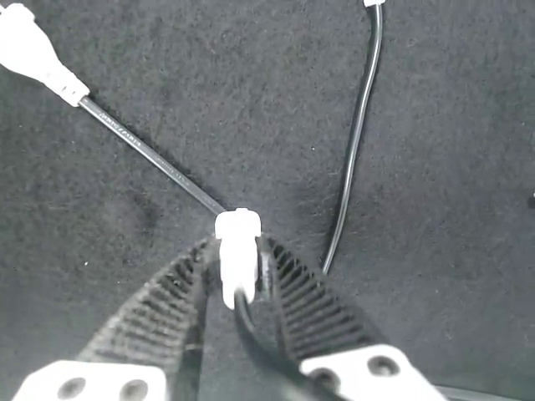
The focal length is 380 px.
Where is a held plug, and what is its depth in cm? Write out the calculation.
Location: (238, 258)
Opposite edges: (220, 258), (257, 258)
Size in the image = 257 - 220 = 37 px
True size ~ 1.2 cm
Depth = focal length * true size / size in the image = 380 * 1.2 / 37 = 12.3 cm
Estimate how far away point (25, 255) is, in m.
0.167
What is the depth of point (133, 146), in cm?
16.1
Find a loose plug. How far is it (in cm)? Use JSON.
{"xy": [33, 50], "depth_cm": 15.0}
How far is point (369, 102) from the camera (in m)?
0.163
